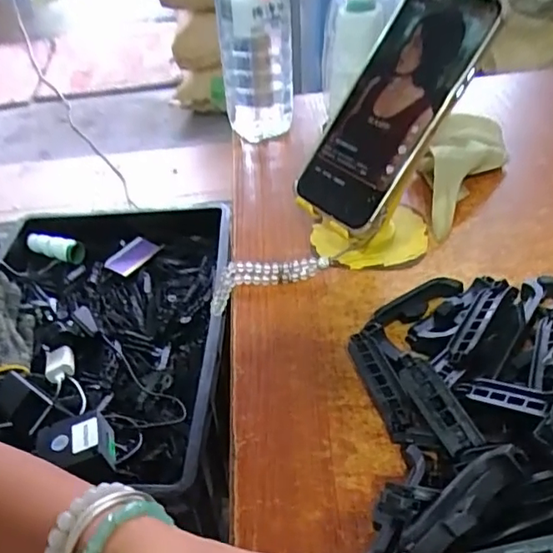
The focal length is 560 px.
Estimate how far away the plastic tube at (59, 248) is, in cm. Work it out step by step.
Opposite edges: (26, 241), (85, 254)
Real size: about 11.3 cm
Size in pixels = sqrt((85 - 26)^2 + (254 - 241)^2) = 60 px
Distance from the camera = focal length * real size / size in pixels = 560 * 11.3 / 60 = 105.5 cm
